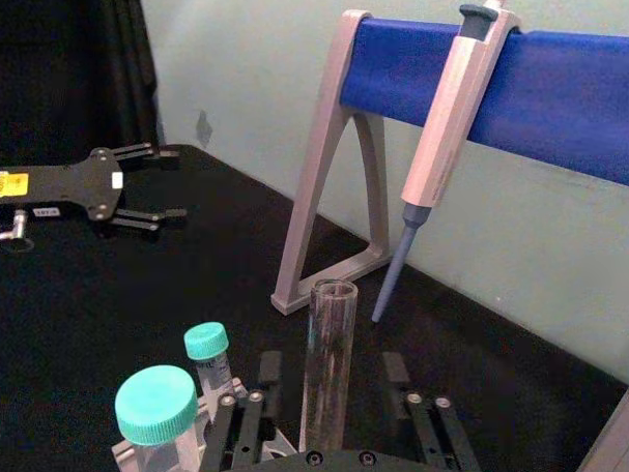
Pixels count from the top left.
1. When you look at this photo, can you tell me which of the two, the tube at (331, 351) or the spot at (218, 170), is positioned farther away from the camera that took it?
spot at (218, 170)
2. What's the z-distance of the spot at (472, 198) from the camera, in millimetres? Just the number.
417
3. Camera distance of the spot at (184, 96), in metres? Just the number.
0.828
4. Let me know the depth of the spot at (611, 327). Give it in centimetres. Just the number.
35.4
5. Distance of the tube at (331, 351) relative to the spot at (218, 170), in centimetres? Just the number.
65.8
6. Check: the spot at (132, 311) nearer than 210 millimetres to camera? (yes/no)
no
